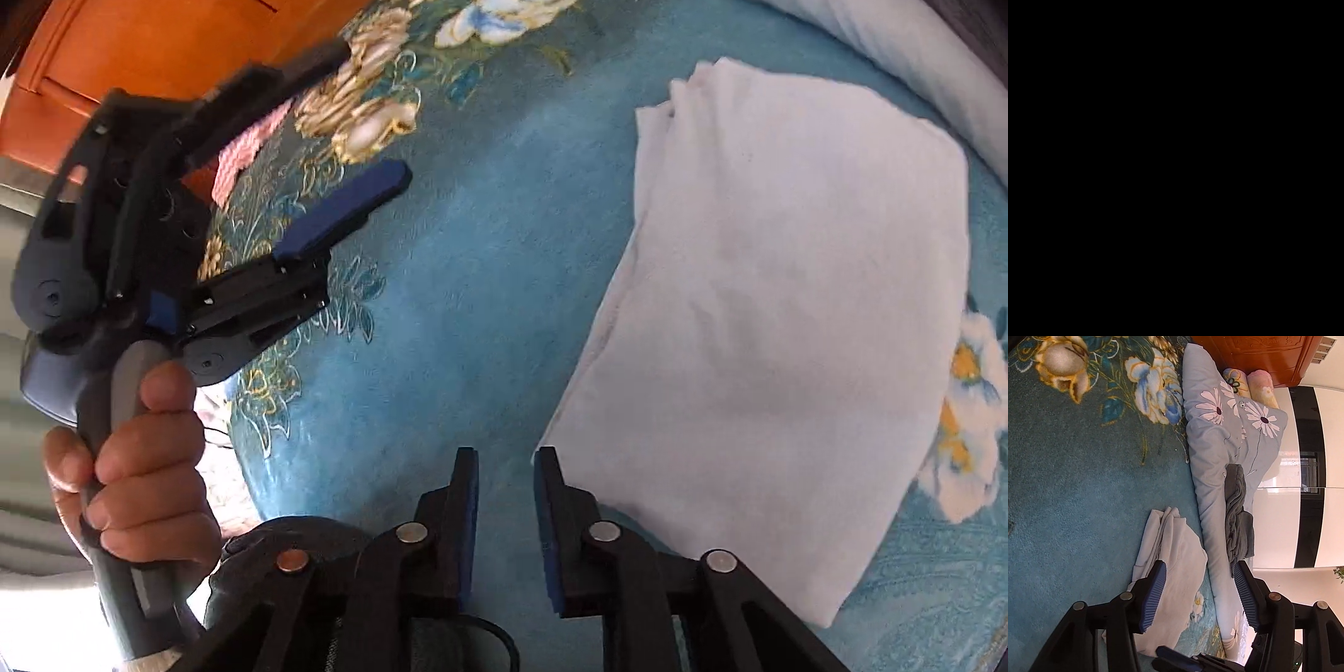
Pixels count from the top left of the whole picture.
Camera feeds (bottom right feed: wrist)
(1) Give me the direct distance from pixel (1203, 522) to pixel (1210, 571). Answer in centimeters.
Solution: About 16.2 centimeters
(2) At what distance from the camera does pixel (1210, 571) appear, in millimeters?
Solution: About 461 millimeters
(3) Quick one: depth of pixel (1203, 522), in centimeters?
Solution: About 41.9 centimeters
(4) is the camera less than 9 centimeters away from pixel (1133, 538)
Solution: No
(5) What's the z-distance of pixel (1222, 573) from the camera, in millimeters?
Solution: About 460 millimeters
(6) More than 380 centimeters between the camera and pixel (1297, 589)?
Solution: No
